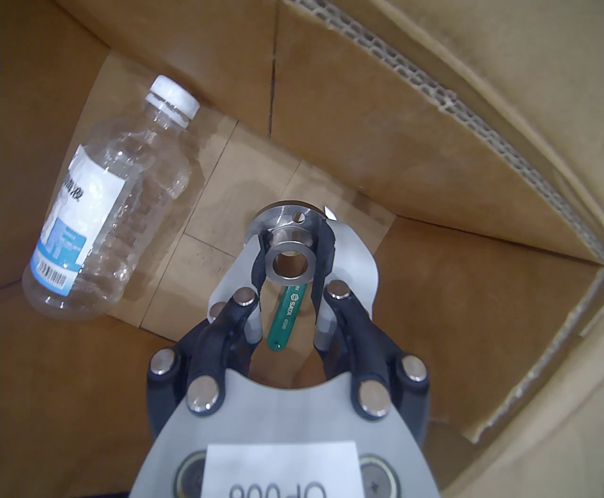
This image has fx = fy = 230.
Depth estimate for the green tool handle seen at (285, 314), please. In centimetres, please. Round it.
22 centimetres.

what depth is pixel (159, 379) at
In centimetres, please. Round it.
6 centimetres.

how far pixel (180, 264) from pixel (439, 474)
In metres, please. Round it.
0.23 metres.

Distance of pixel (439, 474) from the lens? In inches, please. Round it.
4 inches.

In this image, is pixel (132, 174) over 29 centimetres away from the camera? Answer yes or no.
No.

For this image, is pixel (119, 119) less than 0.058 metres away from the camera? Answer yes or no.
No.

